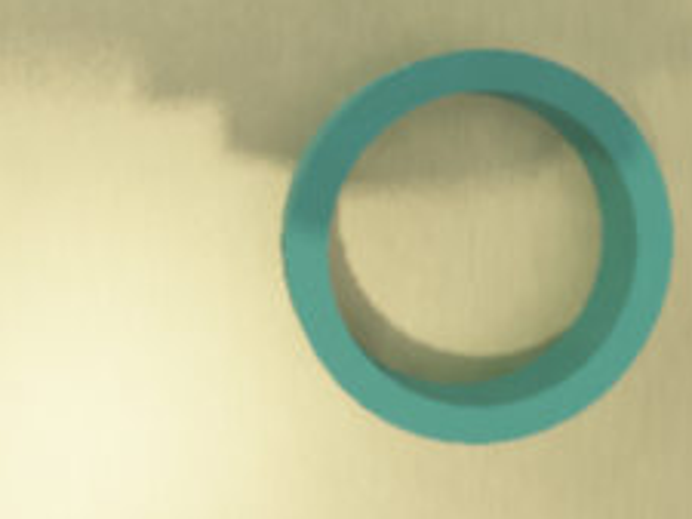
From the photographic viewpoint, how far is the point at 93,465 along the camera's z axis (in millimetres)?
261

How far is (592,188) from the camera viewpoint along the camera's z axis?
26.9 cm

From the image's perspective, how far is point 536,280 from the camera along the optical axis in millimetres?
270

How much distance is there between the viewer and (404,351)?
0.268 meters

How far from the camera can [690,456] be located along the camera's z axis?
28.2 cm

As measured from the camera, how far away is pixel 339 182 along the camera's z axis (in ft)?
0.775

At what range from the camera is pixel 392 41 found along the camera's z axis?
25.8cm
